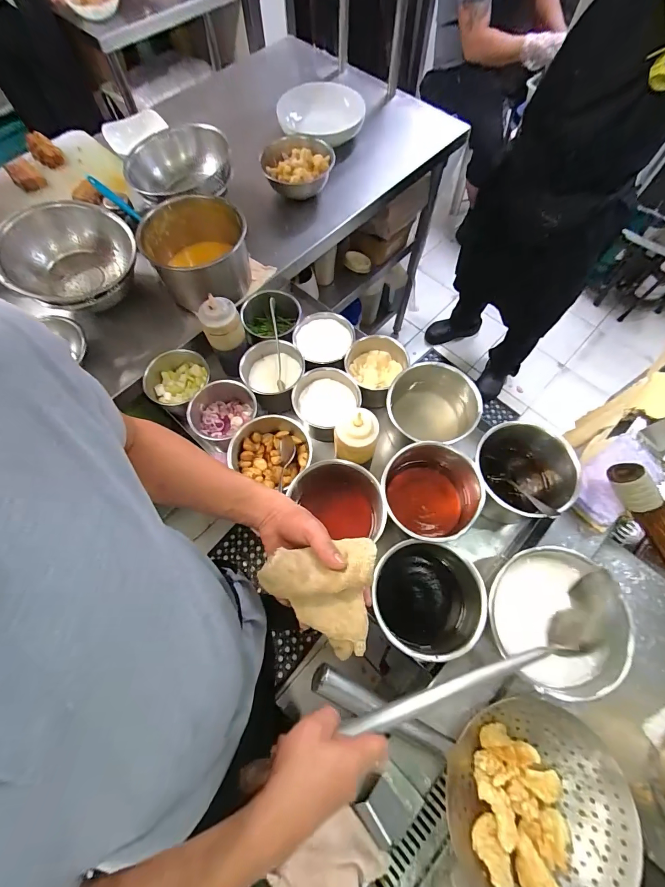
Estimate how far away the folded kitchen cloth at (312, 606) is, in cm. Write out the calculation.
Edges: (344, 539), (344, 660)
Actual size: about 13.8 cm
Size in pixels = 660 - 539 = 121 px
Focal length: about 360 px
Distance = focal length * actual size / size in pixels = 360 * 13.8 / 121 = 41.1 cm
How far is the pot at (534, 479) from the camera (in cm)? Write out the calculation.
Edges: (478, 471), (581, 471)
Actual size: about 17.4 cm
Size in pixels = 581 - 478 = 103 px
Distance = focal length * actual size / size in pixels = 360 * 17.4 / 103 = 60.8 cm
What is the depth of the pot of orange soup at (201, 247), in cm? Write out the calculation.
Edges: (193, 195), (193, 314)
Actual size: about 23.2 cm
Size in pixels = 314 - 195 = 119 px
Distance = focal length * actual size / size in pixels = 360 * 23.2 / 119 = 70.2 cm
